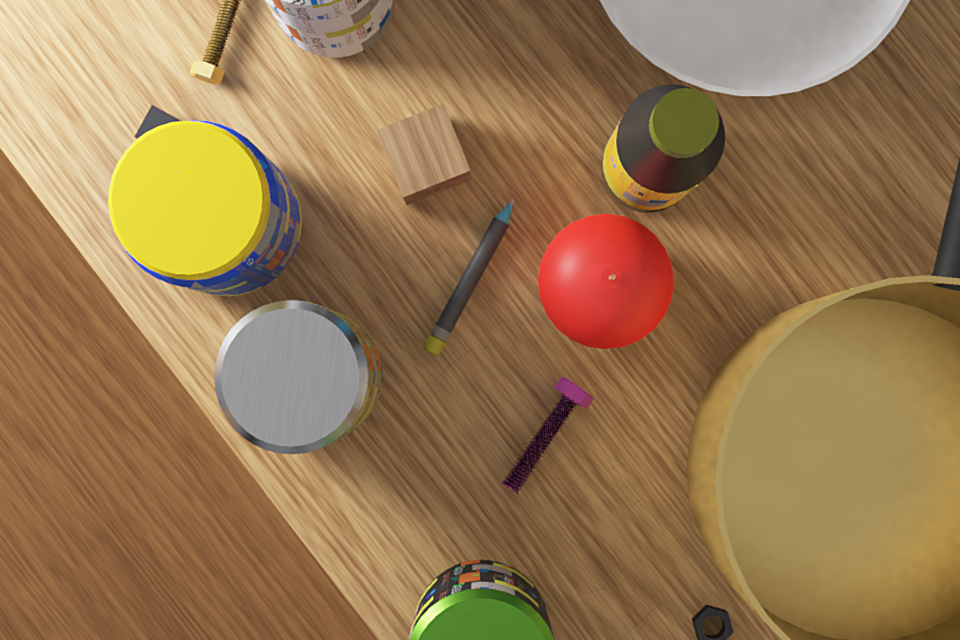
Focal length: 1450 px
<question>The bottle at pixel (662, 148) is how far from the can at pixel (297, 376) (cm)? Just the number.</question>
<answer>20.3</answer>
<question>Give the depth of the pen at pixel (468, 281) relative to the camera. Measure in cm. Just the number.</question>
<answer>79.2</answer>
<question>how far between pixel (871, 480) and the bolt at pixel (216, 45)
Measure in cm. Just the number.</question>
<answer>43.2</answer>
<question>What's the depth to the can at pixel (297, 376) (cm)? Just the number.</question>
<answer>69.1</answer>
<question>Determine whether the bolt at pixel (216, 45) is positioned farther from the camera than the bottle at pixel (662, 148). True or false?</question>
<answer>True</answer>
